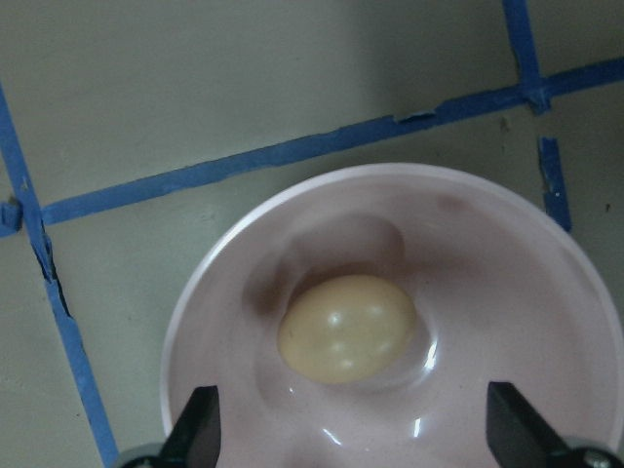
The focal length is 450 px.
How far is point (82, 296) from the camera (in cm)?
21.8
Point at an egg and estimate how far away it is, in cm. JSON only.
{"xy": [349, 326], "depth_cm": 17.7}
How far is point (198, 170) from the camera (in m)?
0.208
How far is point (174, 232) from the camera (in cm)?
21.2
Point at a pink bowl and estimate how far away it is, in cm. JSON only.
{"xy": [514, 304], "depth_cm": 17.9}
